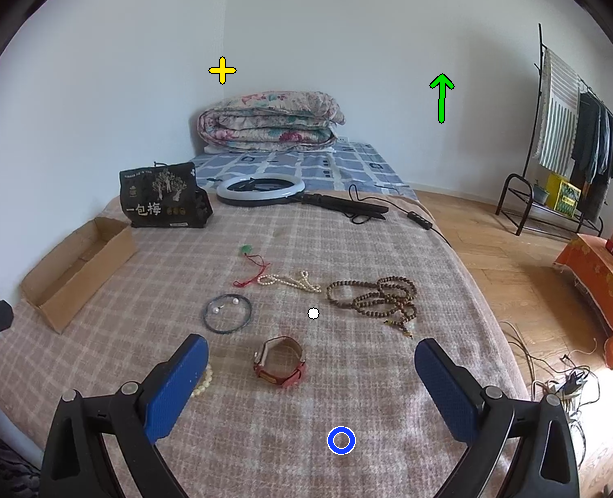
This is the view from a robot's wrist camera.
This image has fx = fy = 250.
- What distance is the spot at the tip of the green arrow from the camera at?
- The depth is 1261 millimetres.
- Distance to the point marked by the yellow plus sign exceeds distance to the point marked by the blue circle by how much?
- The gap is 1139 millimetres.
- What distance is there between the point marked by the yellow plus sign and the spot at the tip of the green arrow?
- Somewhere around 1524 millimetres.
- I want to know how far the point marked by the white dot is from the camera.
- The camera is 330 millimetres from the point marked by the white dot.
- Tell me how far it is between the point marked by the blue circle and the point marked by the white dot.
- Approximately 173 millimetres.
